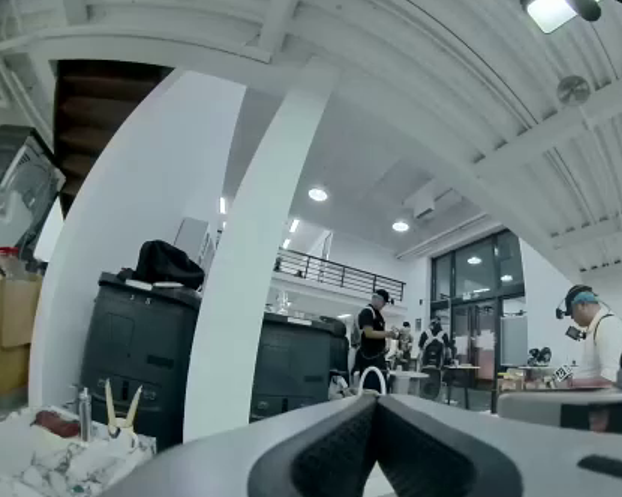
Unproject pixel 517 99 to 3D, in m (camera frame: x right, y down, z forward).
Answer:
(1.337, -1.164, 1.059)

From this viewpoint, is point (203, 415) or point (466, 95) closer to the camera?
point (203, 415)

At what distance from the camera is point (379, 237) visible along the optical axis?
20.823 ft

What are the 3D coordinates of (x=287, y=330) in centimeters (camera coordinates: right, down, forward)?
(-13.6, 41.6, 114.5)

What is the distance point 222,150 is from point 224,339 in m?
2.890

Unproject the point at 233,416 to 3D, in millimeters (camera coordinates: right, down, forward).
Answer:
(-286, 525, 626)

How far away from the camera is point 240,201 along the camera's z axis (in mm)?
895

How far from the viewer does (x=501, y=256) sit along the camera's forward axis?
4.625 metres

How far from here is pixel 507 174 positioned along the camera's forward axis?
1.611m

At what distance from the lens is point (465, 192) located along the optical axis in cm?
173.5

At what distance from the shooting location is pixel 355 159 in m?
4.371

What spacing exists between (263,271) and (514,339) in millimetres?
5787

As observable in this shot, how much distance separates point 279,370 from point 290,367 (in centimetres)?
5.7

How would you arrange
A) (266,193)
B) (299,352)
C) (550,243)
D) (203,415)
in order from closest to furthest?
(203,415) → (266,193) → (299,352) → (550,243)

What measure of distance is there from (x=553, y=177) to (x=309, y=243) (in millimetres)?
6032

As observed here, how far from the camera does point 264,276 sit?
823mm

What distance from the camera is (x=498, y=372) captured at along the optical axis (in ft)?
11.531

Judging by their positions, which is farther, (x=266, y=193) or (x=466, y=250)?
(x=466, y=250)

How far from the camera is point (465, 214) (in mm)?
5024

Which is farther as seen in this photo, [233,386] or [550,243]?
[550,243]

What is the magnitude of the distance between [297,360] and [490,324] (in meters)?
5.647

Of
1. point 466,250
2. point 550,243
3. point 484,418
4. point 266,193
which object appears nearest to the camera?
point 484,418

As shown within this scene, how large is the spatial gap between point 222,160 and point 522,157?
339.8 cm
